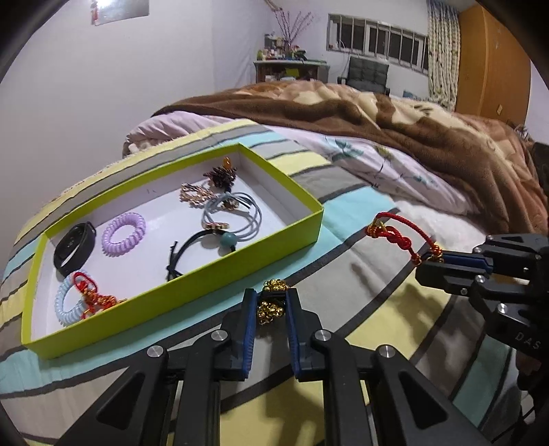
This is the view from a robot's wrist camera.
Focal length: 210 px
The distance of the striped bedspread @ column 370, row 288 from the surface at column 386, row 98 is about 0.81 m.
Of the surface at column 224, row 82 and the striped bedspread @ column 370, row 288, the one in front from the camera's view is the striped bedspread @ column 370, row 288.
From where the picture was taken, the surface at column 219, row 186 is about 0.22 m away.
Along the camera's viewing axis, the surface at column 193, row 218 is 0.19 m out.
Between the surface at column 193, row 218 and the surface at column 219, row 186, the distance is 0.05 m.
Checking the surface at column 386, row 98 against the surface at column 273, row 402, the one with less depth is the surface at column 273, row 402.
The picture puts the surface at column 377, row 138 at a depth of 0.45 m.
